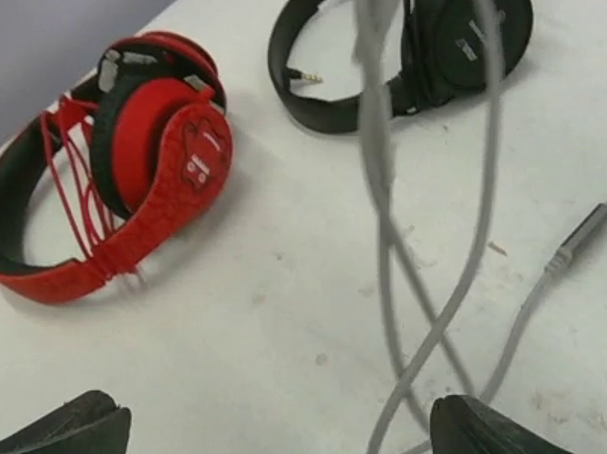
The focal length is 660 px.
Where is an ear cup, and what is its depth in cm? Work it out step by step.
Position in the image: (140, 105)
Edges: (97, 194), (164, 78)
Apparent size = sqrt((164 - 97)**2 + (194 - 78)**2) = 134 px
Actual size ~ 7.8 cm
Depth = focal length * actual size / apparent size = 660 * 7.8 / 134 = 38.4 cm
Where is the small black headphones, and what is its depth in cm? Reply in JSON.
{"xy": [442, 40], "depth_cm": 37.3}
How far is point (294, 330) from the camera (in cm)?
36.4
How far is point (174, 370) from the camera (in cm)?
37.6
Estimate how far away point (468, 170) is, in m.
0.382
